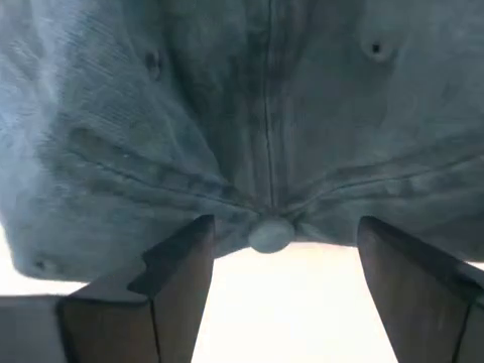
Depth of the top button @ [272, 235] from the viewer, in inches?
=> 4.6
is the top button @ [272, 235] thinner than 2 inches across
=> Yep
